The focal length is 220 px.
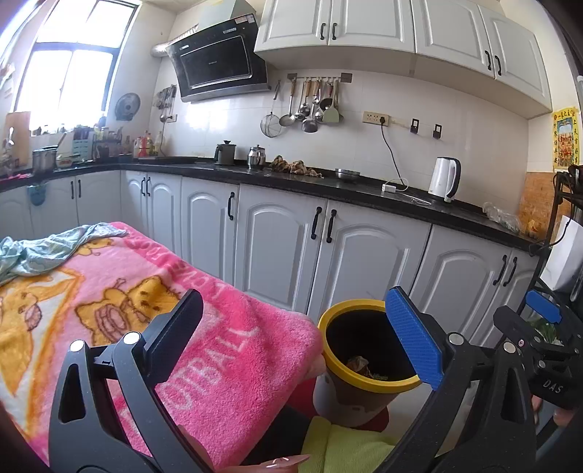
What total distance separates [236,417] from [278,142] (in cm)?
147.1

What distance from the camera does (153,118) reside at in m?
1.859

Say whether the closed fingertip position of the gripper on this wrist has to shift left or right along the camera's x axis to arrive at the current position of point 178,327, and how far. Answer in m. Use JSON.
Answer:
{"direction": "left", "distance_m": 0.047}

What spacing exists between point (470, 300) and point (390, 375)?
19.84 inches

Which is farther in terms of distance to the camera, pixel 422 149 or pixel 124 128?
pixel 124 128

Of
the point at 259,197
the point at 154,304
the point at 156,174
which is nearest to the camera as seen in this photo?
the point at 154,304

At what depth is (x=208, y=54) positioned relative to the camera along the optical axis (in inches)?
46.46

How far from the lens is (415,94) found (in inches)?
39.45

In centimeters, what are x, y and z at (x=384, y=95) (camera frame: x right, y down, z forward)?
(55.9, -82.0, 108.3)

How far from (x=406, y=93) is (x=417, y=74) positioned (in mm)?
150

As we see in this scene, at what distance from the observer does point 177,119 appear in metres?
1.731

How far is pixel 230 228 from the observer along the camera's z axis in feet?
3.363

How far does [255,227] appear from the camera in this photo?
0.967m

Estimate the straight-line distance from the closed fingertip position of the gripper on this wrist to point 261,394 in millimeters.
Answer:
180

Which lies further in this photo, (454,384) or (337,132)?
(337,132)

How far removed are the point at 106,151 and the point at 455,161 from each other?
264.1 centimetres

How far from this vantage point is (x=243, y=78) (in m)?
1.274

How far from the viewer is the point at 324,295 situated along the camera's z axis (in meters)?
0.914

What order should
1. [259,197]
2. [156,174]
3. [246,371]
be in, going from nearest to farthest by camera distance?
[246,371] < [259,197] < [156,174]

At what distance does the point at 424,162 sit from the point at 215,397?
53.93 inches

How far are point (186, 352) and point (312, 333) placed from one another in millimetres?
200

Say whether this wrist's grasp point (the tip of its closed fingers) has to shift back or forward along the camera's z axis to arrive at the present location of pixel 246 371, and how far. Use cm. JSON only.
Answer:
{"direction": "forward", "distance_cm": 11.2}

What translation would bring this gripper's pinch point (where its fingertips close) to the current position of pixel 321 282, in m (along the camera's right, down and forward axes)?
(0.124, 0.176, 0.773)

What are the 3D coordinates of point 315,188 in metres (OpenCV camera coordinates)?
(0.087, -0.157, 0.808)

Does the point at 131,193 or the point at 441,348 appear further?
the point at 131,193

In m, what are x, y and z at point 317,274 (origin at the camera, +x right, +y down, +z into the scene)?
(0.105, 0.177, 0.904)

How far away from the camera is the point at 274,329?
33.3 centimetres
